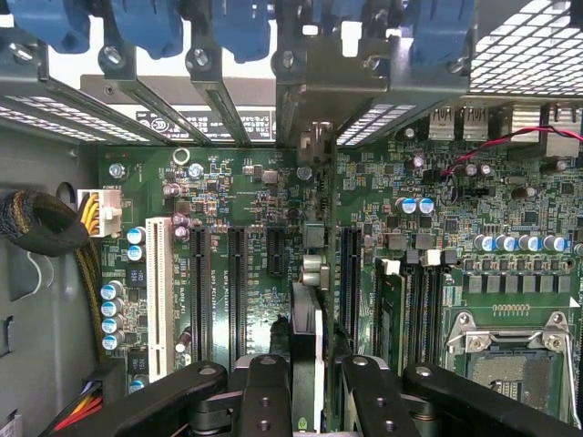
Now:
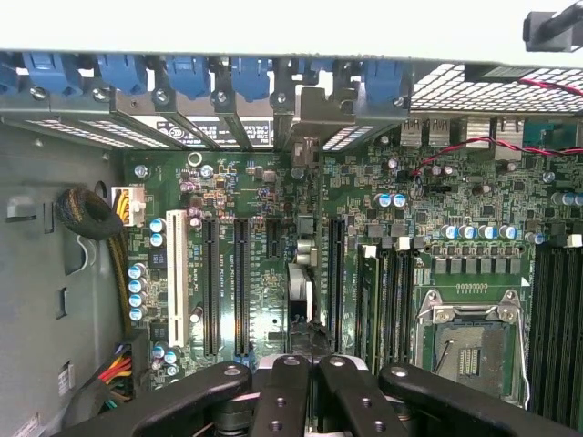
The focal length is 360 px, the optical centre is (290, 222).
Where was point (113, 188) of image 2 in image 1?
[79, 191]
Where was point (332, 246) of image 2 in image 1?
[346, 260]
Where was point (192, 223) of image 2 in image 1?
[178, 233]
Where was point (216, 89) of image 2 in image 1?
[192, 47]
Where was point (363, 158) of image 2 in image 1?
[382, 156]
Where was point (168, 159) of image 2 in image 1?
[149, 157]
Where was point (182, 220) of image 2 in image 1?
[165, 230]
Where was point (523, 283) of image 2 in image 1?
[572, 304]
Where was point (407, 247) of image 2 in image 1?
[437, 262]
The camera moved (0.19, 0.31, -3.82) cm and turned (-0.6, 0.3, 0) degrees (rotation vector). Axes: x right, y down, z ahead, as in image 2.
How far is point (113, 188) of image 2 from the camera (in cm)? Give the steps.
In image 1: (79, 191)
Lens distortion: small
Corrected for the turn = (79, 191) rotated by (0.6, -0.3, 0) degrees = (76, 187)
Parallax in x = 76 - 113 = -37 px
Pixels from centre = 76 - 290 = -214 px
Depth = (focal length * move right - pixels from centre * move ahead) / parallax = (360 * 0.19 - (-214) * (-3.82)) / (-37) = (68.4 - 817.48) / (-37) = -749.08 / (-37) = 20.2 cm
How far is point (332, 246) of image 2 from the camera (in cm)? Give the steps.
In image 1: (346, 260)
Lens distortion: small
Corrected for the turn = (346, 260) rotated by (0.6, -0.3, 0) degrees = (344, 256)
Parallax in x = 344 - 332 = 12 px
Pixels from centre = 344 - 290 = 54 px
Depth = (focal length * move right - pixels from centre * move ahead) / parallax = (360 * 0.19 - 54 * (-3.82)) / 12 = (68.4 - (-206.28)) / 12 = 274.68 / 12 = 22.9 cm
